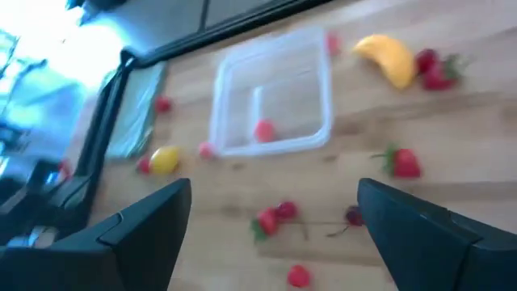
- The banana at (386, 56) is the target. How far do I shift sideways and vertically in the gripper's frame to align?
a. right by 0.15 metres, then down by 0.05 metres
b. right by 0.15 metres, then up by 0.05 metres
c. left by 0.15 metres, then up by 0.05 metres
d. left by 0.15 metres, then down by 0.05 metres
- b.
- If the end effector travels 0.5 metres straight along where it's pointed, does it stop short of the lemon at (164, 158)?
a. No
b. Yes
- a.
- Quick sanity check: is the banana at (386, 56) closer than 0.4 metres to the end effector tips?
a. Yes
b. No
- a.
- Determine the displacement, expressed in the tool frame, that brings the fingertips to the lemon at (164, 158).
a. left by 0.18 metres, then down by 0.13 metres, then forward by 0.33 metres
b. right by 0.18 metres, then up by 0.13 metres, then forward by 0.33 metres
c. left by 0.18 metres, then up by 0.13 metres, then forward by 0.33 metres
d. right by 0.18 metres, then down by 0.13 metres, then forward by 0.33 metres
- a.
